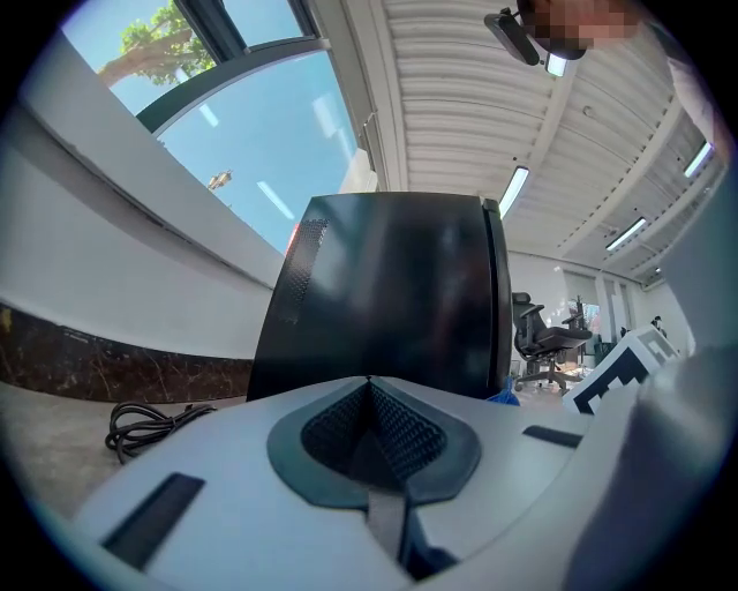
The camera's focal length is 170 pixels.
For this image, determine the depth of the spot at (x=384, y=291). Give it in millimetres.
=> 246mm
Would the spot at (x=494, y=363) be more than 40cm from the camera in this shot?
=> no
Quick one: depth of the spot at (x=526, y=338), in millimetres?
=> 1173mm
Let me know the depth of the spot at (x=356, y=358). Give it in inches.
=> 8.8in
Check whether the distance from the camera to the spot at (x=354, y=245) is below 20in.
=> yes
